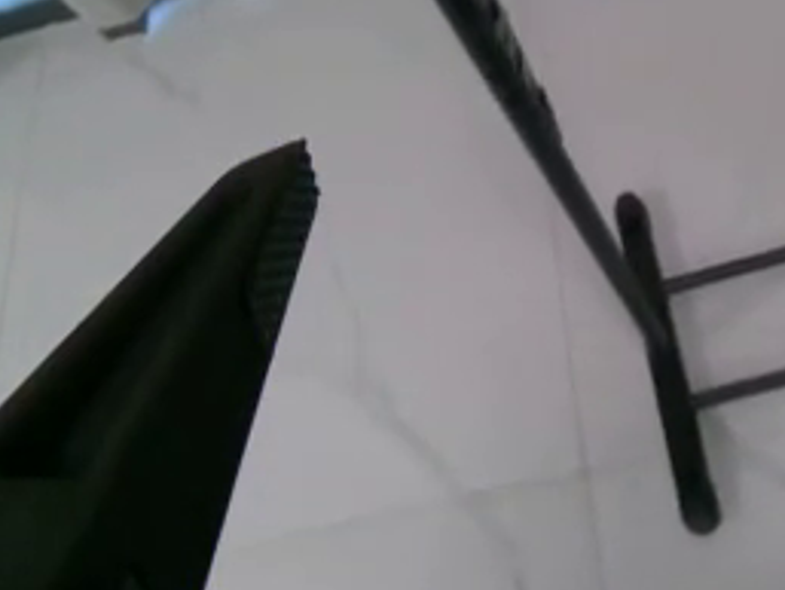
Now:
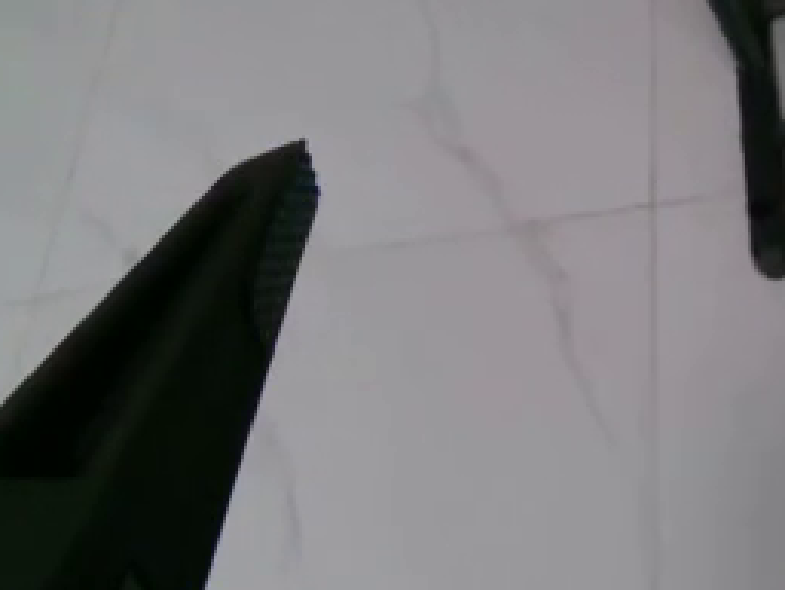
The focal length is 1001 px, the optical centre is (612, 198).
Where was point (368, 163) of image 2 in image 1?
[305, 442]
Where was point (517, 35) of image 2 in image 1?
[437, 309]
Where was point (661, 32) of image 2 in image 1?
[571, 305]
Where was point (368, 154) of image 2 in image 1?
[303, 433]
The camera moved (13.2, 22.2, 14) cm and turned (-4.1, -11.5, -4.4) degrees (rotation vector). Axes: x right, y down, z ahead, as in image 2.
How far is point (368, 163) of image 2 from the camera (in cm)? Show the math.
Same point in image 1: (305, 442)
Lens distortion: small
Corrected for the turn = (305, 442) rotated by (4.1, 11.5, 4.4) degrees = (503, 343)
Shift in y = 343 − 163 = 180 px
Pixels from centre = 343 − 198 = 145 px
Depth = (focal length × move down − pixels from centre × move ahead) / shift = (1001 × 22.2 − 145 × 14) / 180 = (22222.2 − 2030) / 180 = 20192.2 / 180 = 112.2 cm
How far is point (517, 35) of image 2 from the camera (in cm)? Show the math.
Same point in image 1: (437, 309)
Lens distortion: small
Corrected for the turn = (437, 309) rotated by (4.1, 11.5, 4.4) degrees = (635, 230)
Shift in y = 230 − 35 = 195 px
Pixels from centre = 230 − 198 = 32 px
Depth = (focal length × move down − pixels from centre × move ahead) / shift = (1001 × 22.2 − 32 × 14) / 195 = (22222.2 − 448) / 195 = 21774.2 / 195 = 111.7 cm
